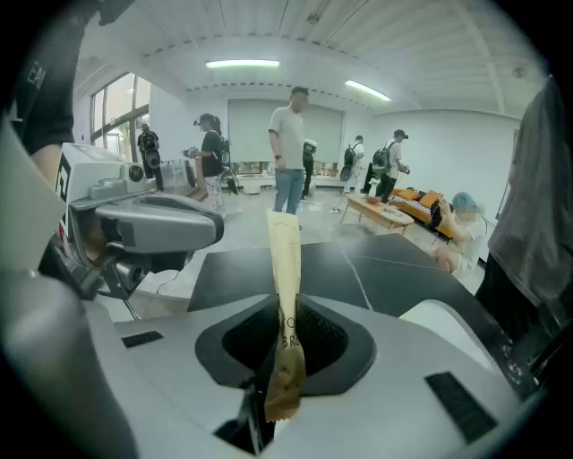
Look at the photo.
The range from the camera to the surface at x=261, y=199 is 3.02 m.
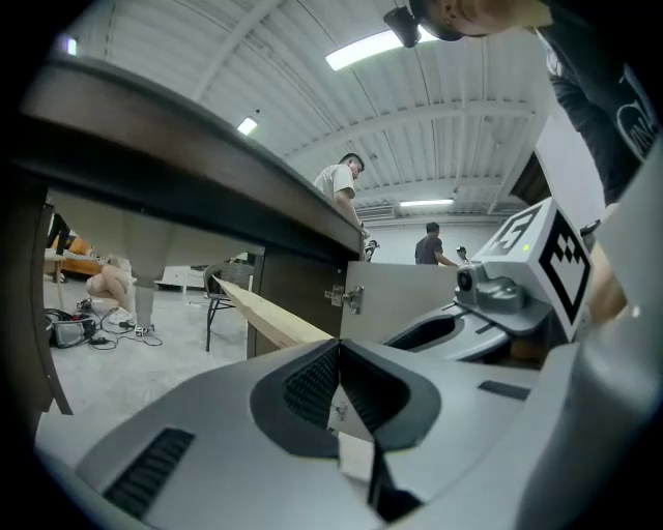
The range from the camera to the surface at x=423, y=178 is 2.72 m.
